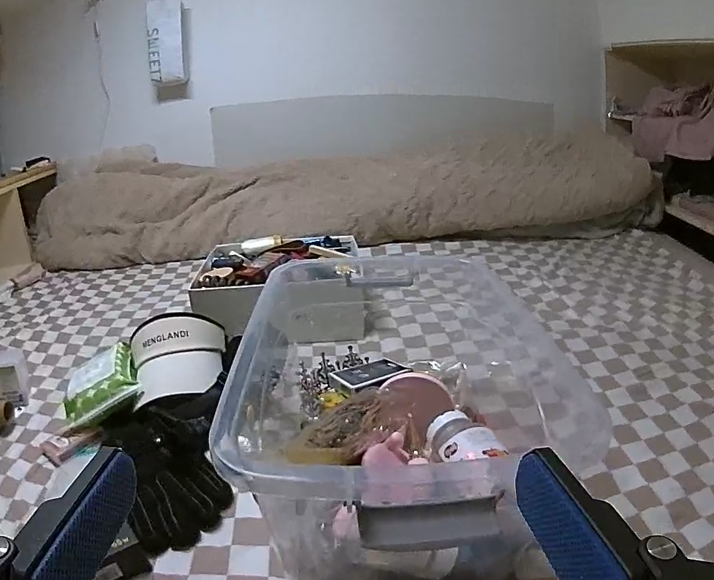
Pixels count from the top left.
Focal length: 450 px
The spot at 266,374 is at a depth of 15.0 in.
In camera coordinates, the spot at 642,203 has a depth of 44.5 in.
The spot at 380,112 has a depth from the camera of 53.7 in.
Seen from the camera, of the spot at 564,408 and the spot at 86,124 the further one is the spot at 86,124.
